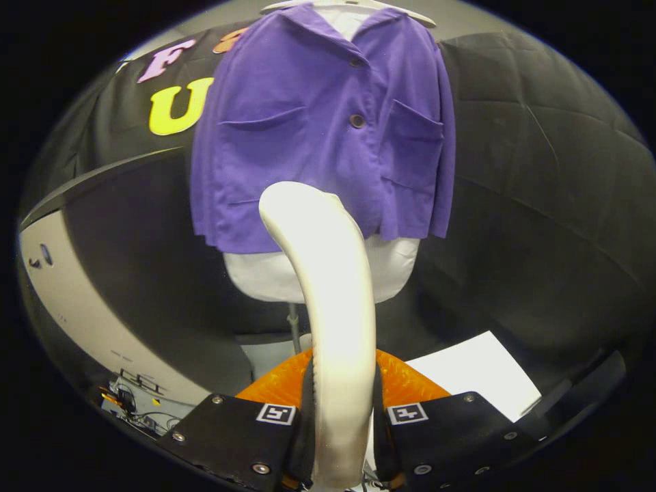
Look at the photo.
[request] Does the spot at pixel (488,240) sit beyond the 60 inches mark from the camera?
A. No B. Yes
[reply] A
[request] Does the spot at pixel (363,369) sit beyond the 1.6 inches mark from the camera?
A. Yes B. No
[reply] A
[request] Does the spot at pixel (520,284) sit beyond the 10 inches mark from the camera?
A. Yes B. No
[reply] A
